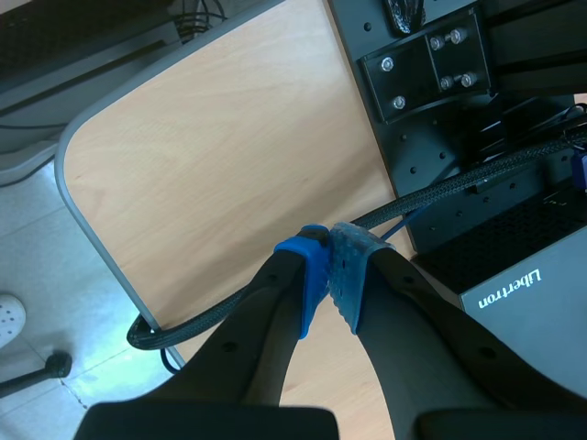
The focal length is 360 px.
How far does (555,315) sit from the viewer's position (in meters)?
0.30

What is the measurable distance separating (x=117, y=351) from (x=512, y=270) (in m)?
1.14

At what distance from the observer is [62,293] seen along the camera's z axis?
1.02 meters

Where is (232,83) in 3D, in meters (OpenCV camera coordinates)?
(-0.048, -0.108, 0.272)

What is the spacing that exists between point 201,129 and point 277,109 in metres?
0.06

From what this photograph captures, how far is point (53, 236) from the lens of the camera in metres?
0.97

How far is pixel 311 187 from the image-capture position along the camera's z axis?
30.8 cm

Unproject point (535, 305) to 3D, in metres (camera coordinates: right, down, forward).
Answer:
(0.198, 0.065, 0.296)

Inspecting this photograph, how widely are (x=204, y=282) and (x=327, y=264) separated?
0.20 meters

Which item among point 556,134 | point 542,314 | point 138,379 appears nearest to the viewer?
point 556,134

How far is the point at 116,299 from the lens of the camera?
1050mm

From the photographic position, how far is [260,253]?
0.31 m

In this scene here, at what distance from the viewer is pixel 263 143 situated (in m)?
0.29

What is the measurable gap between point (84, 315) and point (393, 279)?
1180mm

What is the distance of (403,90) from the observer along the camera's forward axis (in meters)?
0.28

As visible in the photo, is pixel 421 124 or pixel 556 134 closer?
pixel 556 134

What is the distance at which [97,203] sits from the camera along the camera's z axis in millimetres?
274

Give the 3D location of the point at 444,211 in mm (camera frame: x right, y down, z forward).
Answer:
(138, -15, 335)

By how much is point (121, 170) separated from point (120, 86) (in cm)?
6.0

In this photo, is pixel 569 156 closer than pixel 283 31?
No

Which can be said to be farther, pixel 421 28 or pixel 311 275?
pixel 421 28

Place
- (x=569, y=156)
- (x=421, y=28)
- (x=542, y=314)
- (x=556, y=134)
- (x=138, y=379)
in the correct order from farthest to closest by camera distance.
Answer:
(x=138, y=379) > (x=569, y=156) > (x=542, y=314) > (x=421, y=28) > (x=556, y=134)

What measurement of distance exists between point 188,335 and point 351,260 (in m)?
0.22
